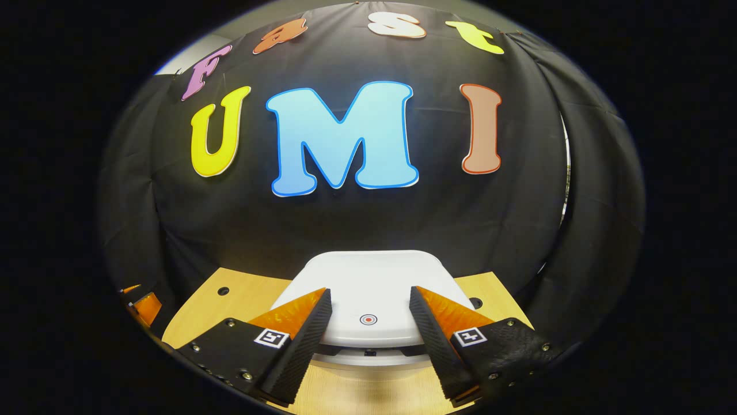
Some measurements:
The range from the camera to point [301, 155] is 38 centimetres.
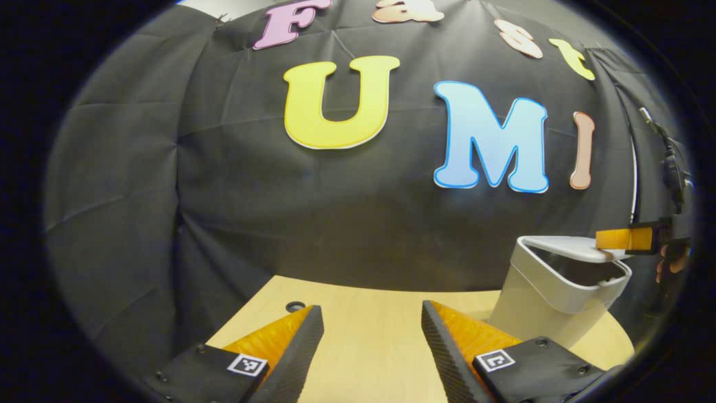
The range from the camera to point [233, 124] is 62 centimetres.
